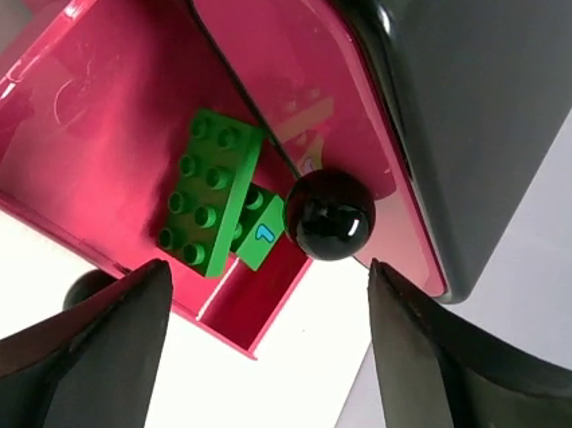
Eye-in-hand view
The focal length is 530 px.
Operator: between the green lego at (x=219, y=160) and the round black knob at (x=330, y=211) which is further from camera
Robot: The green lego
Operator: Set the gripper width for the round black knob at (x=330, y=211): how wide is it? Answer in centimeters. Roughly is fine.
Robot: 3 centimeters
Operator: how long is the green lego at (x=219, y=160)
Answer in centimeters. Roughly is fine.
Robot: 6 centimeters
